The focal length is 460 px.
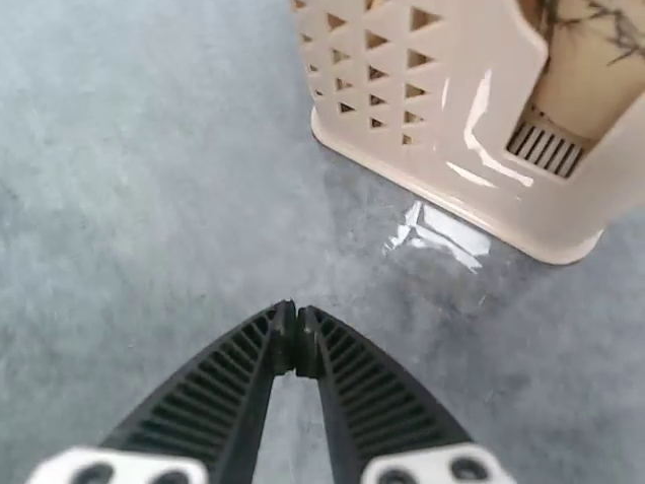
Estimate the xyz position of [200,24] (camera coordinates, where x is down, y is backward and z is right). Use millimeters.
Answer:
(-130, -277, -73)

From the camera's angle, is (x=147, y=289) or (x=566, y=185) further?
(x=147, y=289)

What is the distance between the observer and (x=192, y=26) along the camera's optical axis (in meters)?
0.277

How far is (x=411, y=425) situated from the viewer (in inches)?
3.41

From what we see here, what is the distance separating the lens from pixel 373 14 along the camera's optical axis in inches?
5.43

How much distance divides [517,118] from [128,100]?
0.212 m

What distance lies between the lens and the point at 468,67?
0.435 feet

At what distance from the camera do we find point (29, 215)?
0.787 ft

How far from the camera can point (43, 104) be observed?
0.267 m

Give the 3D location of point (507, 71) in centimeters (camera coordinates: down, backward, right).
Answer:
(-4.7, -12.5, 5.1)

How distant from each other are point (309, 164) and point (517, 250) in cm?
10.8

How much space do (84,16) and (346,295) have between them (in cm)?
24.5

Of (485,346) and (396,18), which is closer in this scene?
(396,18)

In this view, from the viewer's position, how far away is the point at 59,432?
197 mm

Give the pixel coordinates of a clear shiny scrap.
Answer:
[434,234]

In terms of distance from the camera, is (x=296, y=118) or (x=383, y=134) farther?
(x=296, y=118)

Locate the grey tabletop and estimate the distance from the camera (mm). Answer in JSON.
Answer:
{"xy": [121, 150], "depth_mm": 249}

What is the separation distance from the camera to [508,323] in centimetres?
19.4

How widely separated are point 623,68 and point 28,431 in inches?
9.85
